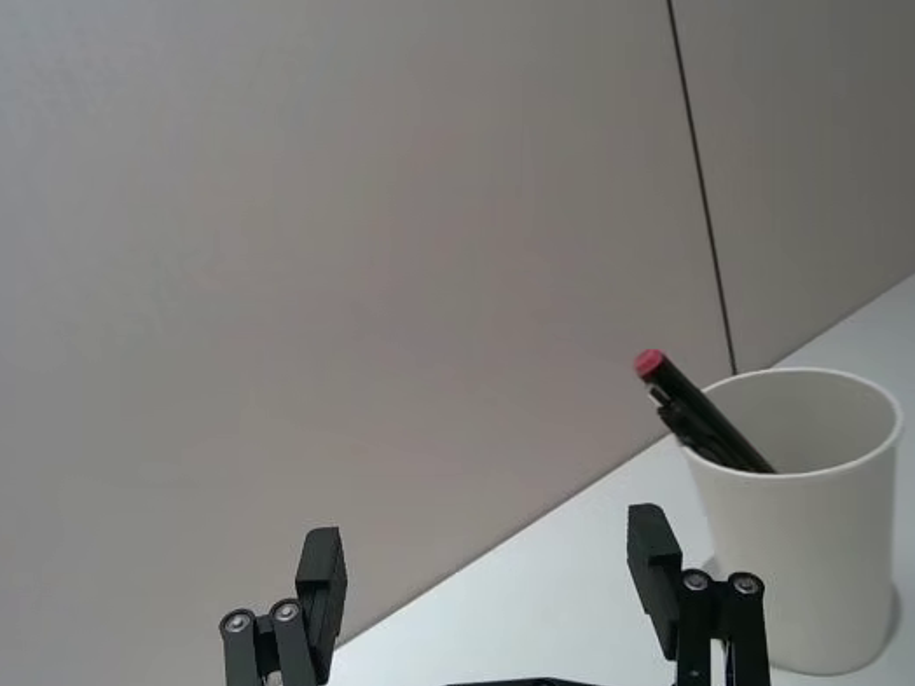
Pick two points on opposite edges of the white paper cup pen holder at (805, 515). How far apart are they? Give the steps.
True span: about 13.5 cm
Opposite edges: (784, 668), (794, 366)
Apparent span = sqrt((794 - 784)^2 + (668 - 366)^2) = 302 px
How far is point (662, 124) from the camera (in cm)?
46.7
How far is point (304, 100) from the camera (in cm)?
34.8
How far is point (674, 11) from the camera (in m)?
0.457
